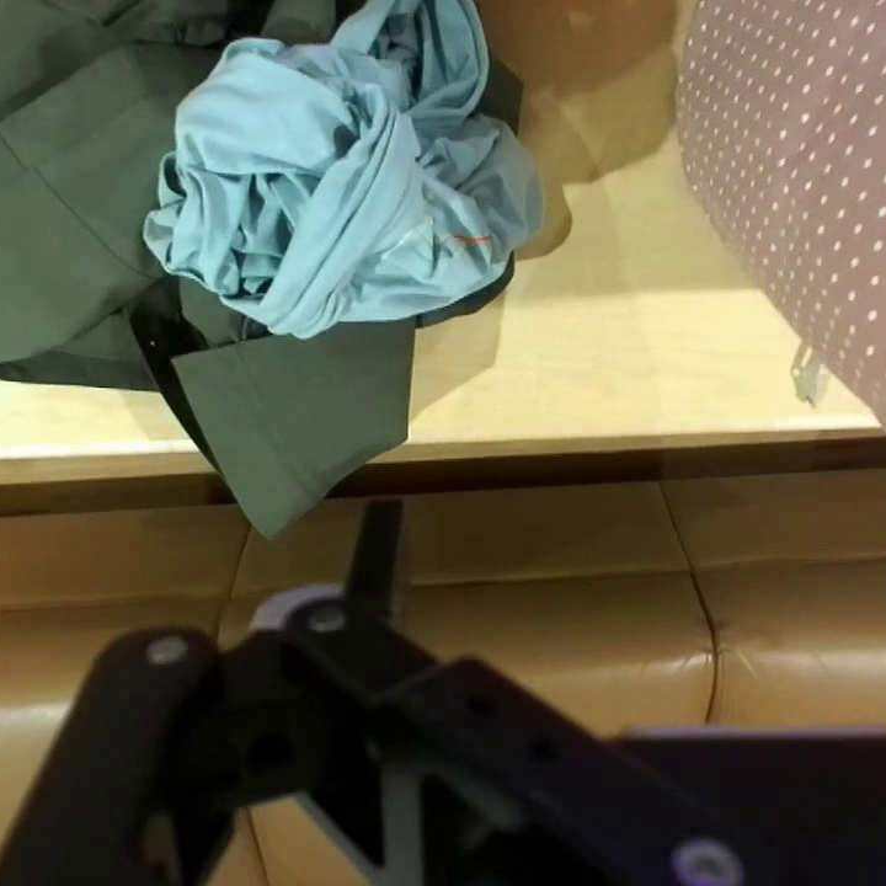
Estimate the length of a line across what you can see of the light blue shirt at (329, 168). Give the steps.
Physical size ≈ 15.2 cm
Opposite edges: (292, 47), (376, 320)
Apparent size = √((376 − 292)² + (320 − 47)²) = 286 px
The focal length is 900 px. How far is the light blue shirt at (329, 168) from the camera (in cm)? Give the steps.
Depth = focal length × physical size ÷ apparent size = 900 × 15.2 ÷ 286 = 47.8 cm
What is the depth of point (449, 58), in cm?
55.1
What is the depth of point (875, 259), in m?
0.42
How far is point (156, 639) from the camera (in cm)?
10.7
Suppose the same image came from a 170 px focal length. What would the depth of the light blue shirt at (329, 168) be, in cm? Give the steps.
Depth = focal length × physical size ÷ apparent size = 170 × 15.2 ÷ 286 = 9.0 cm
